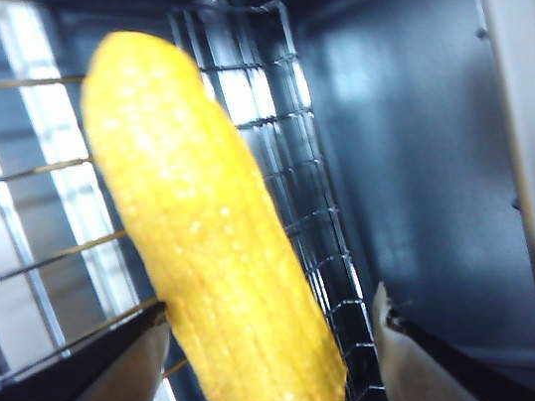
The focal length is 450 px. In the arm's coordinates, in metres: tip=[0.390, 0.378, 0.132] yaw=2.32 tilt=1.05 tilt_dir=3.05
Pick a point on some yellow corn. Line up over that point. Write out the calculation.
Yellow corn: pixel (183, 177)
Going straight down, the gripper lands at: (273, 314)
Offset right in the picture ≈ -0.034 m
Offset up in the picture ≈ 0.034 m
Picture right, in the arm's axes = (cos(yaw), sin(yaw)) = (cos(2.32), sin(2.32)) = (-0.681, 0.732)
Picture up, in the arm's axes = (-sin(yaw), cos(yaw)) = (-0.732, -0.681)
Move = offset right × picture right + offset up × picture up = -0.034 × (-0.681, 0.732) + 0.034 × (-0.732, -0.681) = (-0.002, -0.048) m
Target = tip + move = (0.390, 0.378) + (-0.002, -0.048) = (0.388, 0.330) m
Distance to move = √((-0.002)² + (-0.048)²) = 0.048 m
Lined up before the move (within 0.02 m)? 0.048 ≥ 0.02, so no
